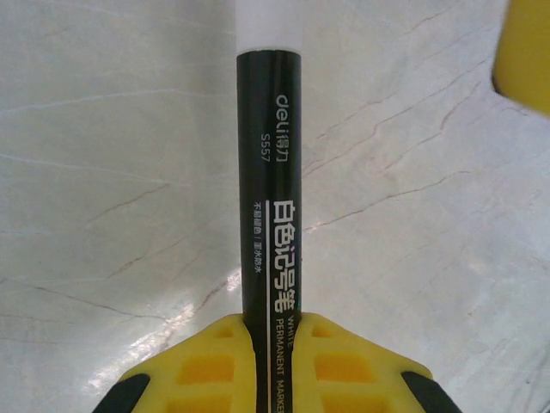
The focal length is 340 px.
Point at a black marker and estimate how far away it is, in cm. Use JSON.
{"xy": [268, 23], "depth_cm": 7.1}
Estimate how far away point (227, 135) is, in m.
0.103
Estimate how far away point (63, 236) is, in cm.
9.1
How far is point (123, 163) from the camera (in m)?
0.093
